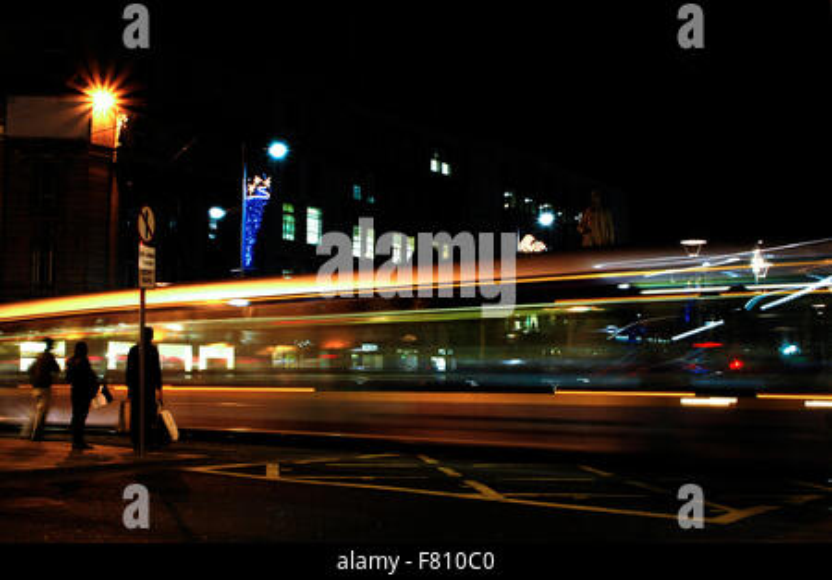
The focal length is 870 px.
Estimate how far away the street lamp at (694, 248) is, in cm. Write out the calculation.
Endpoints: (679, 243), (707, 243)
Physical size: about 35.6 cm
Apparent size = 707 - 679 = 28 px
Depth = focal length * physical size / apparent size = 870 * 35.6 / 28 = 1106.1 cm
